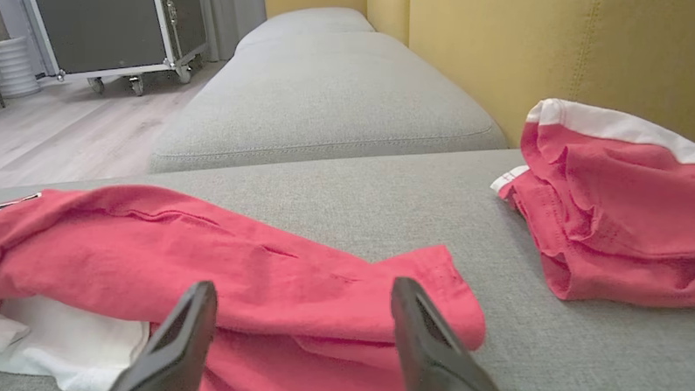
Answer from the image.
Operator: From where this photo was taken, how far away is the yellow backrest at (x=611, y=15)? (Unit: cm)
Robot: ~54.5 cm
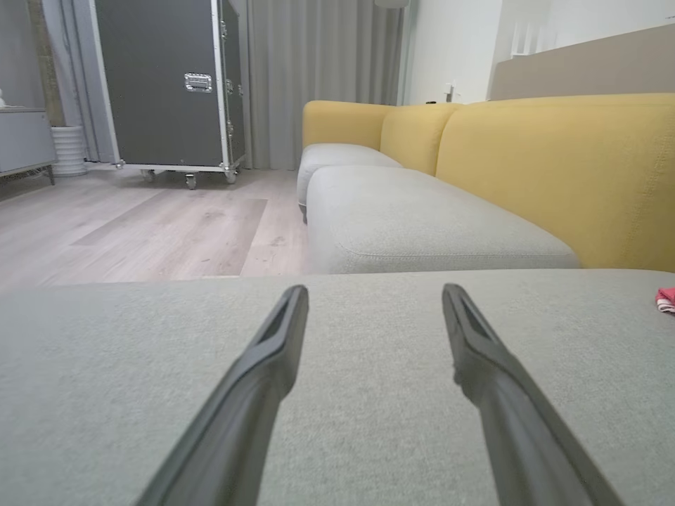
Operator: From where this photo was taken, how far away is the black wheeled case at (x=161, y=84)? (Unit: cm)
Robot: ~225.6 cm
